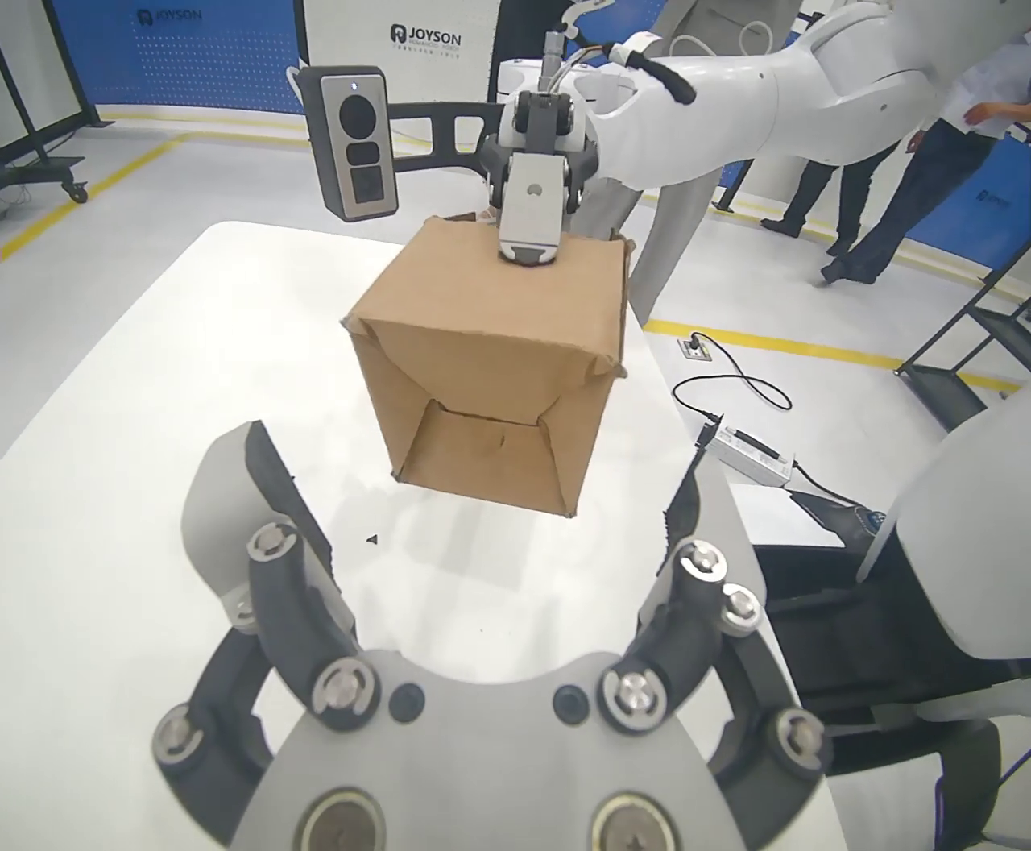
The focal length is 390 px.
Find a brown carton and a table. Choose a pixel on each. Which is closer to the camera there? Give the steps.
Brown carton: at (491, 388), depth ~ 12.7 cm
Table: at (122, 403), depth ~ 30.6 cm
Depths: 12.7 < 30.6
Answer: brown carton
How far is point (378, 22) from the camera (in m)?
2.004
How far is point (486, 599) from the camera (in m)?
0.264
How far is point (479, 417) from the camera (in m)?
0.145
